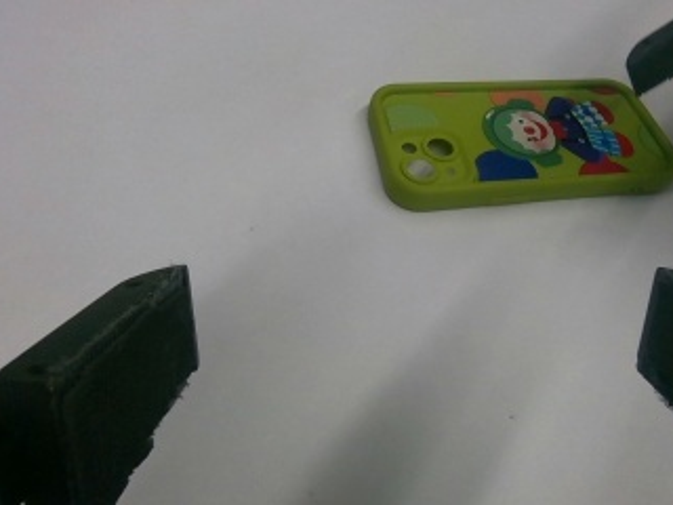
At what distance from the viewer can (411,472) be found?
0.486 ft

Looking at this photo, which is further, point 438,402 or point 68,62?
point 68,62

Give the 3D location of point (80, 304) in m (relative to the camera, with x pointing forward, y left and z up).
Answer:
(0.179, 0.095, -0.019)

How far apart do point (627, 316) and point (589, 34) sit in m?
0.21

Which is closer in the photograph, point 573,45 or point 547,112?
point 547,112

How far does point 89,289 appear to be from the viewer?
0.598ft

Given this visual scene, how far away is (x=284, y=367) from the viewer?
0.17m

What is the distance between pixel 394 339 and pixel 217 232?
0.09 m

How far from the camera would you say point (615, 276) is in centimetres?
19.0

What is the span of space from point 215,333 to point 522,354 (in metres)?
0.12

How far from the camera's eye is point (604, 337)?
0.17m

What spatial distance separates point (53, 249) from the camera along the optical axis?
0.19 m

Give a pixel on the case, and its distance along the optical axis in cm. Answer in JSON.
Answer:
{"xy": [526, 144], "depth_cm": 21.6}

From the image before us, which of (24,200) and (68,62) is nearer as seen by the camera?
(24,200)

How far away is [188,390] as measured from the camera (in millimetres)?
161

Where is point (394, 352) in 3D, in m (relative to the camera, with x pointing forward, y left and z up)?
(0.170, -0.022, -0.037)

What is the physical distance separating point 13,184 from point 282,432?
6.34 inches

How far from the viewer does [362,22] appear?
0.29 m
